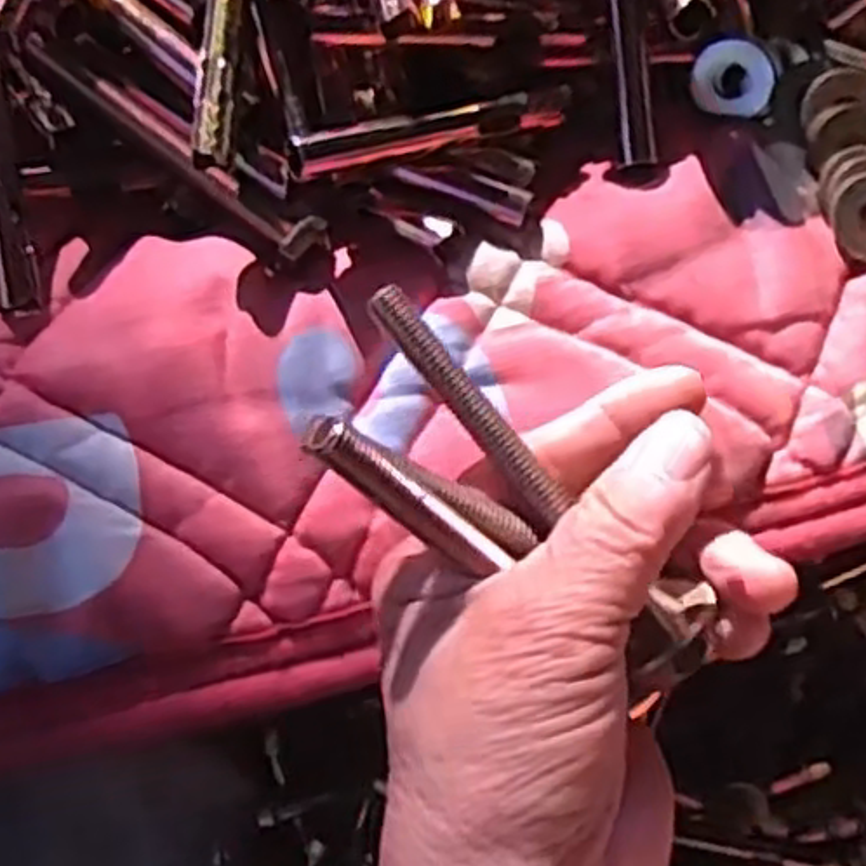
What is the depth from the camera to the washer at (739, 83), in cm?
33.0
